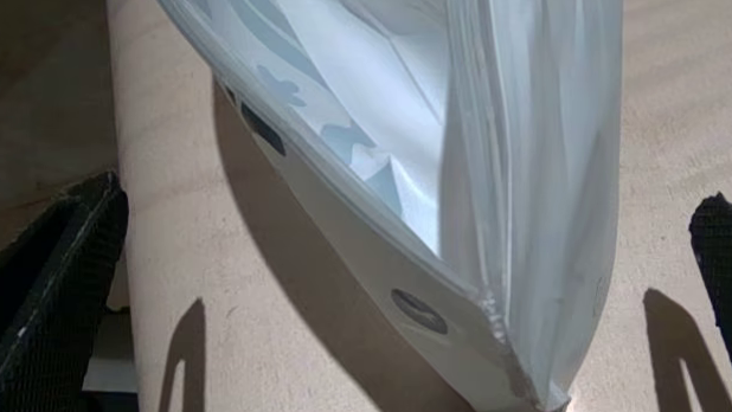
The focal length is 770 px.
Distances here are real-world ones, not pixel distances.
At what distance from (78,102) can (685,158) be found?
114.8 cm

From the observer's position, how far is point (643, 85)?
7.32 inches

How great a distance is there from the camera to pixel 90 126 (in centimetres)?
115.9

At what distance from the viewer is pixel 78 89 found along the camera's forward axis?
1199 millimetres

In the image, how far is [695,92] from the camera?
0.601ft

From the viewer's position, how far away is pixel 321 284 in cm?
17.0

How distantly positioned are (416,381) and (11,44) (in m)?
1.298

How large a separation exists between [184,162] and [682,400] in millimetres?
126

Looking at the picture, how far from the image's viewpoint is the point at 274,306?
16.9cm

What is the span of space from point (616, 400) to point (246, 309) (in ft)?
0.263

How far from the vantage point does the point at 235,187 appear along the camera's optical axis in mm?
184

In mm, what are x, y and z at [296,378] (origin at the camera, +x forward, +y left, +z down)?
(161, 15, 37)

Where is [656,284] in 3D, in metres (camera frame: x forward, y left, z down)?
(0.163, -0.061, 0.017)

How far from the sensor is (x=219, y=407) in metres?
0.161

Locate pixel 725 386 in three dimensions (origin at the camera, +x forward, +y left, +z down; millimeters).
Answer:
(152, -72, 36)

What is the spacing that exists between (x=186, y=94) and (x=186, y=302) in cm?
5.8

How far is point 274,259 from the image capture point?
17.4 cm
